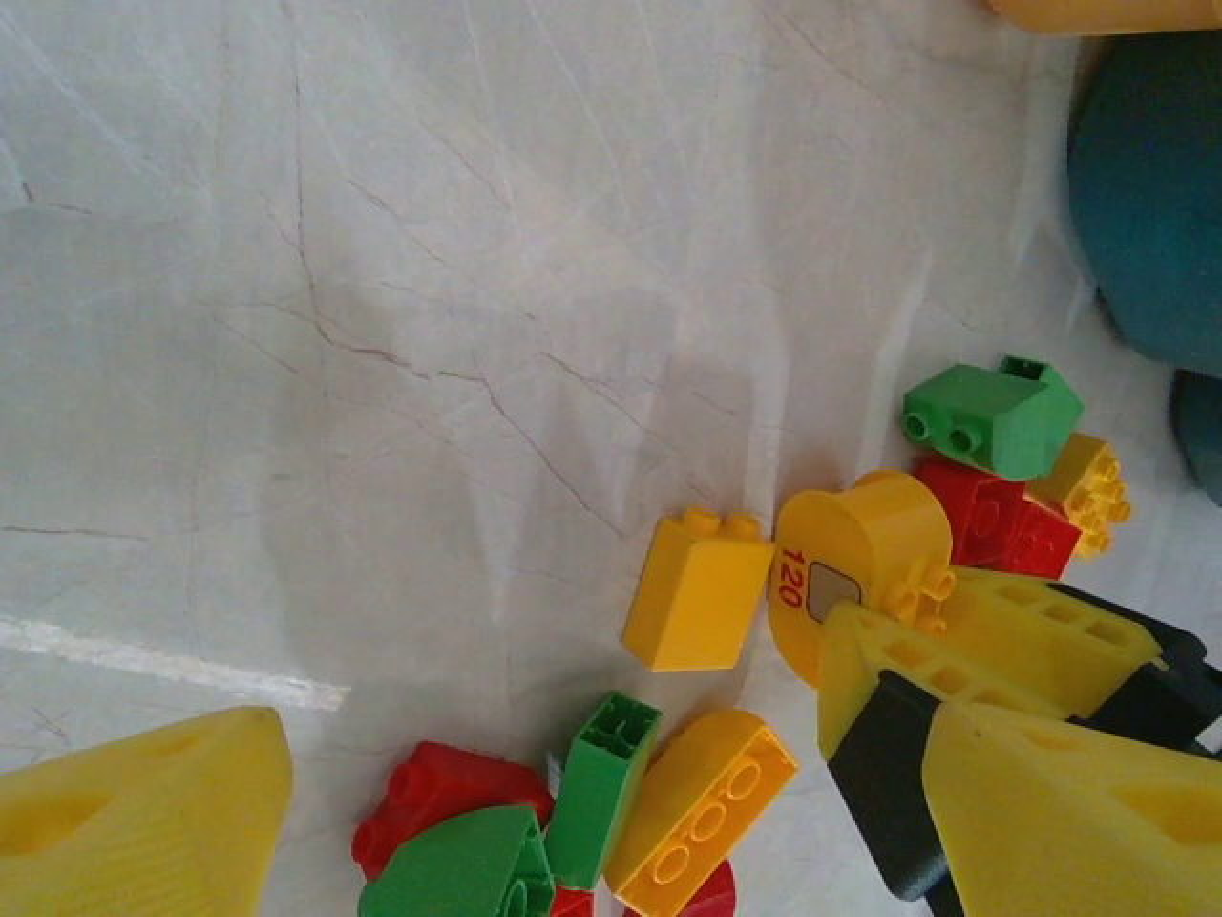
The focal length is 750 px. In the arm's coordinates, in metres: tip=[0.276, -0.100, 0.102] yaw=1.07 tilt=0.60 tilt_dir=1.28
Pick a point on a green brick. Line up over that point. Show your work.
Green brick: at (1003, 421)
Spot straight below the gripper: (381, 518)
Offset right in the picture ~ 0.173 m
Offset up in the picture ~ 0.000 m
Picture right, in the arm's axes = (cos(yaw), sin(yaw)) = (cos(1.07), sin(1.07)) = (0.480, 0.877)
Picture up, in the arm's axes = (-sin(yaw), cos(yaw)) = (-0.877, 0.480)
Move = offset right * picture right + offset up * picture up = 0.173 * (0.480, 0.877) + 0.000 * (-0.877, 0.480) = (0.083, 0.152) m
Target = tip + move = (0.276, -0.100) + (0.083, 0.152) = (0.359, 0.052) m
Length of the move = sqrt(0.083**2 + 0.152**2) = 0.173 m
Lined up before moving (within 0.02 m)? 0.173 >= 0.02, so no
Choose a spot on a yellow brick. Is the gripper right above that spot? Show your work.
Yellow brick: at (707, 564)
Spot straight below the gripper: (381, 518)
Offset right in the picture ~ 0.078 m
Offset up in the picture ~ -0.027 m
Picture right, in the arm's axes = (cos(yaw), sin(yaw)) = (cos(1.07), sin(1.07)) = (0.480, 0.877)
Picture up, in the arm's axes = (-sin(yaw), cos(yaw)) = (-0.877, 0.480)
Move = offset right * picture right + offset up * picture up = 0.078 * (0.480, 0.877) + (-0.027) * (-0.877, 0.480) = (0.061, 0.055) m
Target = tip + move = (0.276, -0.100) + (0.061, 0.055) = (0.337, -0.045) m
Length of the move = sqrt(0.061**2 + 0.055**2) = 0.082 m
Lined up (within 0.02 m)? 0.082 >= 0.02, so no
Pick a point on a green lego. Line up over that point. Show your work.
Green lego: at (478, 864)
Spot straight below the gripper: (381, 518)
Offset right in the picture ~ 0.003 m
Offset up in the picture ~ -0.072 m
Picture right, in the arm's axes = (cos(yaw), sin(yaw)) = (cos(1.07), sin(1.07)) = (0.480, 0.877)
Picture up, in the arm's axes = (-sin(yaw), cos(yaw)) = (-0.877, 0.480)
Move = offset right * picture right + offset up * picture up = 0.003 * (0.480, 0.877) + (-0.072) * (-0.877, 0.480) = (0.065, -0.032) m
Target = tip + move = (0.276, -0.100) + (0.065, -0.032) = (0.341, -0.132) m
Length of the move = sqrt(0.065**2 + (-0.032)**2) = 0.072 m
Lined up before moving (within 0.02 m)? 0.072 >= 0.02, so no
